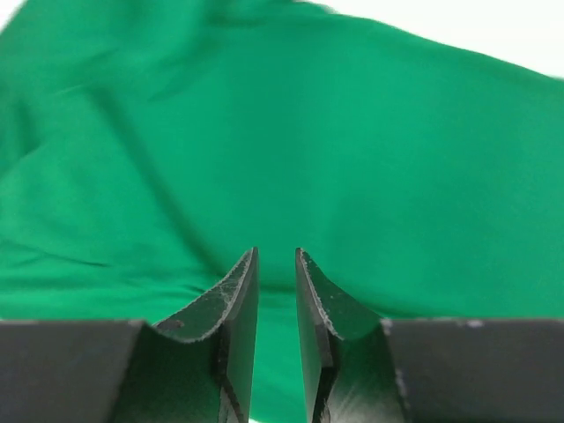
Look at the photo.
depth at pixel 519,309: 25.1 cm.
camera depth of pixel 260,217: 26.1 cm.
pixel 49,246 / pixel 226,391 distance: 25.7 cm.
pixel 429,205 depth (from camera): 25.7 cm.
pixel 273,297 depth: 25.8 cm.
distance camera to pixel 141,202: 26.5 cm.
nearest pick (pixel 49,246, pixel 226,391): Pixel 226,391.
